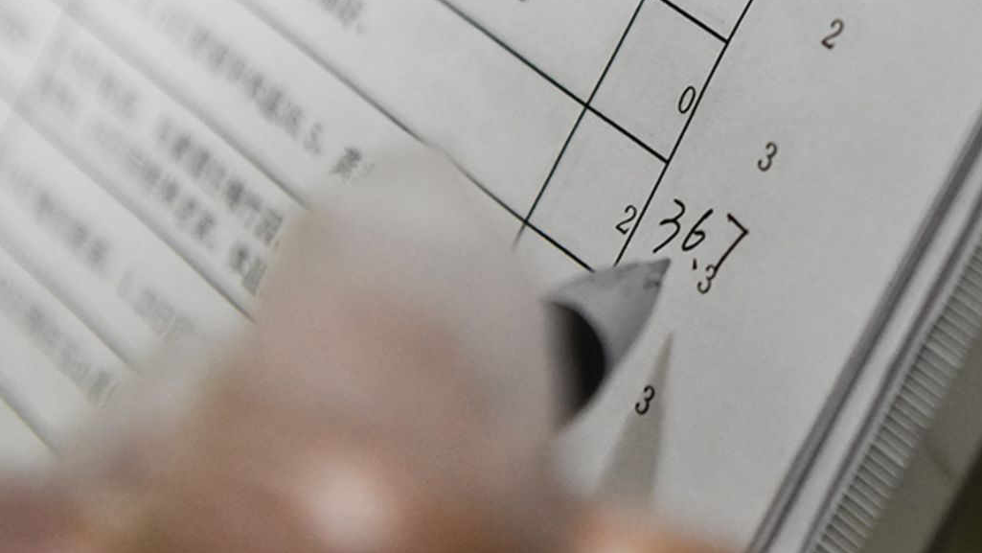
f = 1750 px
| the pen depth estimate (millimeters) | 128 |
